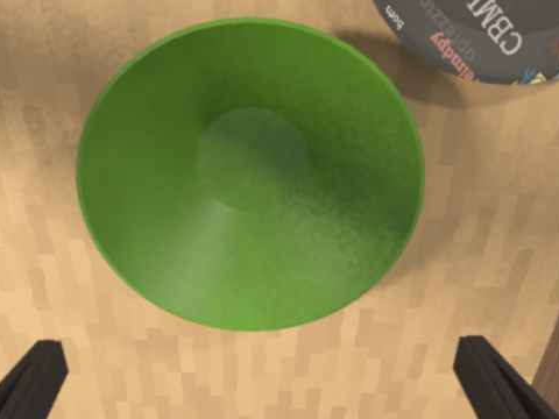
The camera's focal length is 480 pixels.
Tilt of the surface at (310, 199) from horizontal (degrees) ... 41
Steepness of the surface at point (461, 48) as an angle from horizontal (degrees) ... 28
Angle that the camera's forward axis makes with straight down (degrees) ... 28
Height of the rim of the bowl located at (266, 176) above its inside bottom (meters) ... 0.04
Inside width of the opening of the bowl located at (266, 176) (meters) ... 0.15
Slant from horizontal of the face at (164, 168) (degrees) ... 42
